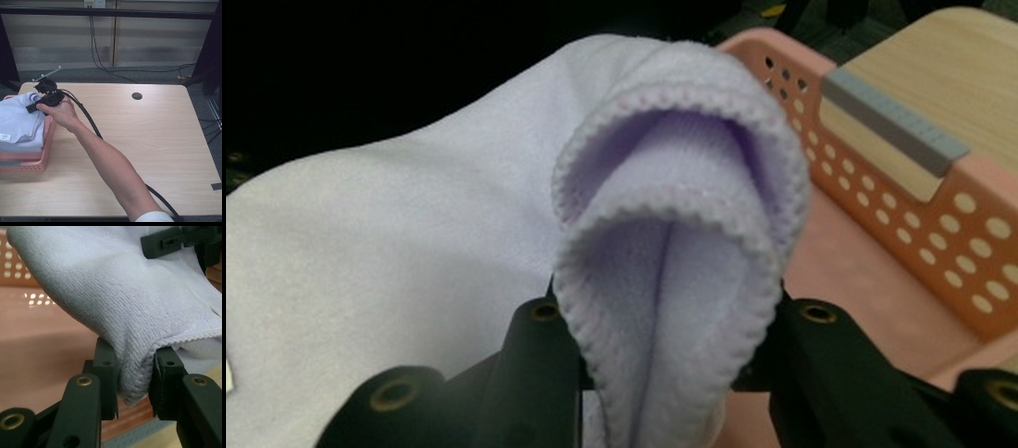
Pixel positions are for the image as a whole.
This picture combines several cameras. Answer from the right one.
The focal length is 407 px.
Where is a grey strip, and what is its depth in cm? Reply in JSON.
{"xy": [889, 122], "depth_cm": 19.1}
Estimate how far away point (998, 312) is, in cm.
18.2
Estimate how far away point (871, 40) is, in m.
1.098
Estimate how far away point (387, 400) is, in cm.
6.2
